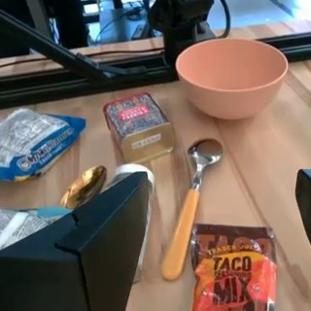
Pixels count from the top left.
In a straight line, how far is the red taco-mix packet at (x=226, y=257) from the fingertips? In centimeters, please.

20.0 centimeters.

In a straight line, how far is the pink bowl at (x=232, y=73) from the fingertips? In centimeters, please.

40.5 centimeters.

